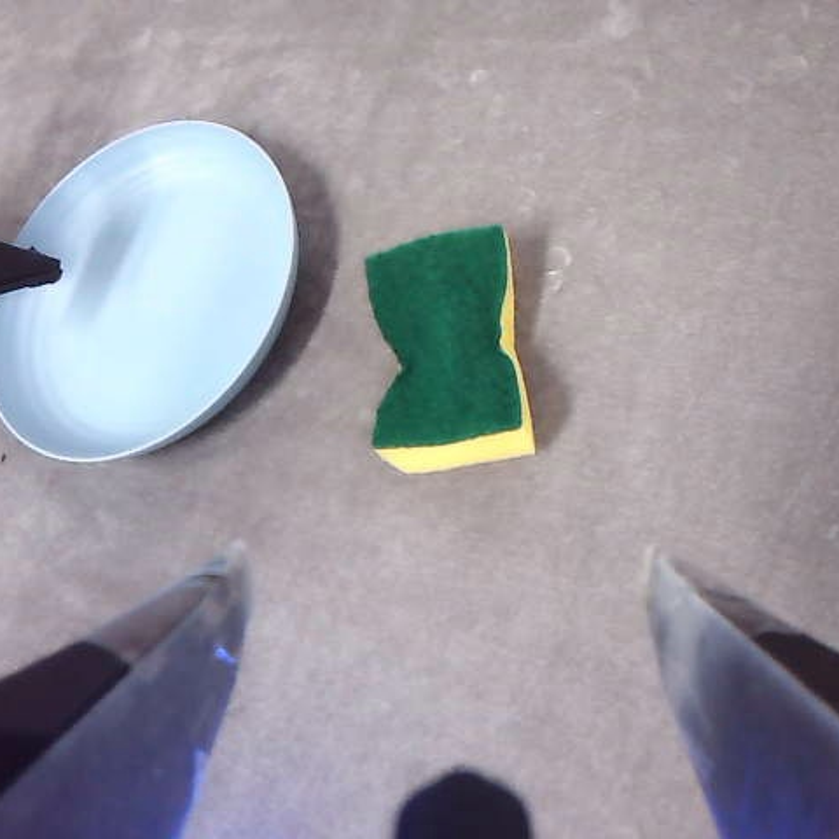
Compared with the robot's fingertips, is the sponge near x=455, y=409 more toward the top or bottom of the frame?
top
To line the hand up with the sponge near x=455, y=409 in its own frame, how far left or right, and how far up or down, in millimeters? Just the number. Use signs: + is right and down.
2, 43
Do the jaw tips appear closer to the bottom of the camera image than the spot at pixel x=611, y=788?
no
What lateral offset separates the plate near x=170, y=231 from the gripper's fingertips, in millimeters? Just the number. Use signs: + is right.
-160
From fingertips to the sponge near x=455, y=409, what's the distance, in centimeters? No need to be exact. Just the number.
19
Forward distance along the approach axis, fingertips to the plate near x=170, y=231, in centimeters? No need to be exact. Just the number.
35
